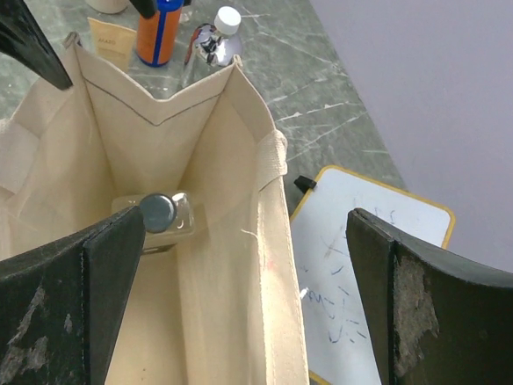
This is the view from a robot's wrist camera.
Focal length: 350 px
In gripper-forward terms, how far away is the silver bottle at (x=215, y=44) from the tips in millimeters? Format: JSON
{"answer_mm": 343}
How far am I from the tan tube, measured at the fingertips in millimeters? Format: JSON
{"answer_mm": 360}
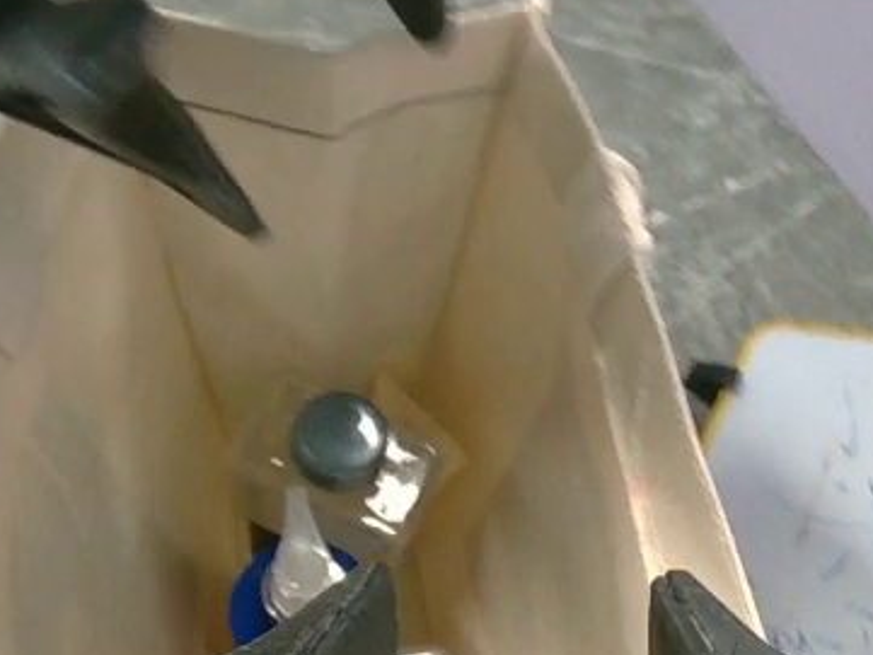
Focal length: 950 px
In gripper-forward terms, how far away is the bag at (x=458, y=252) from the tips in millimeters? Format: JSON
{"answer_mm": 207}
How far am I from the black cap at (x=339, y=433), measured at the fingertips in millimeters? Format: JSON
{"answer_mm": 208}
